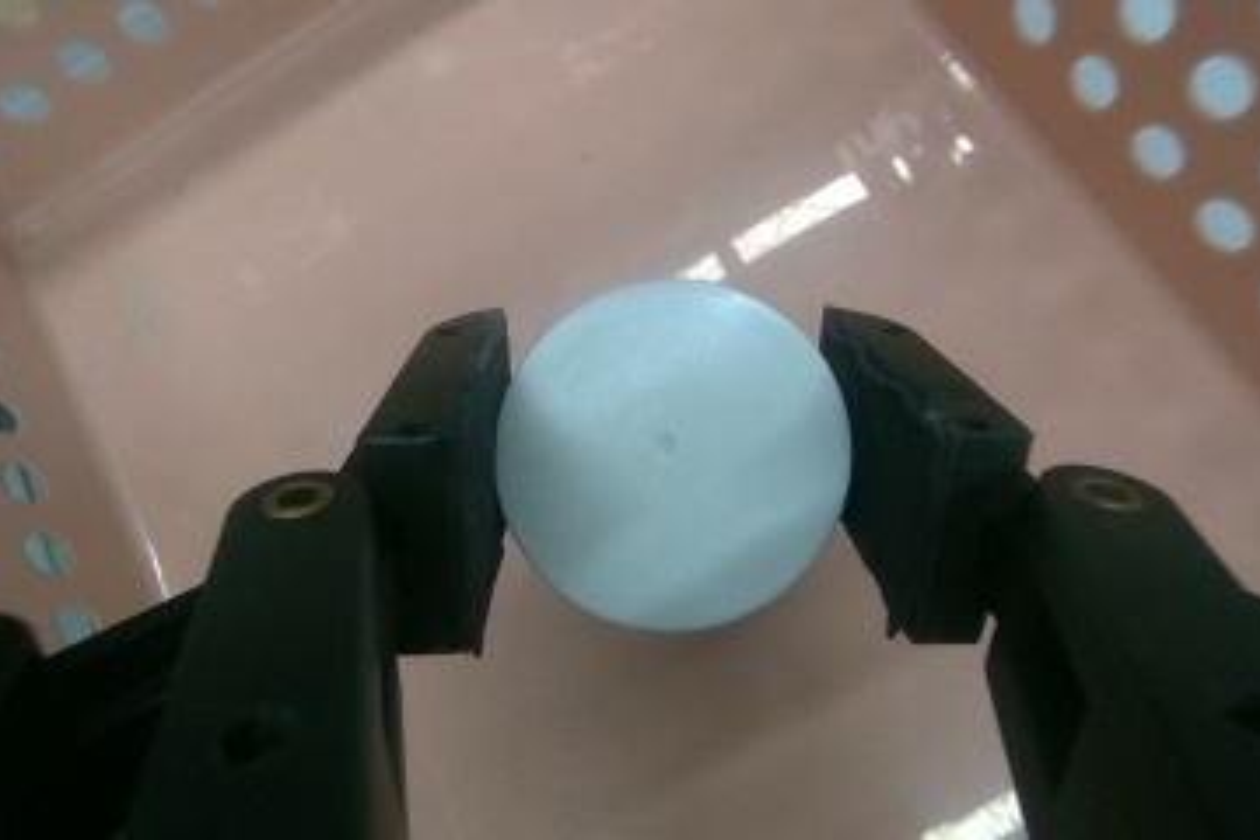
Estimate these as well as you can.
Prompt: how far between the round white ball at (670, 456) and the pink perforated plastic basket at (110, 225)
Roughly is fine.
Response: Estimated: 158 millimetres.

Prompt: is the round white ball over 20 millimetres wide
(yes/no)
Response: Yes.

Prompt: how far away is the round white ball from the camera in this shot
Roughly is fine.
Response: It's about 81 millimetres away.

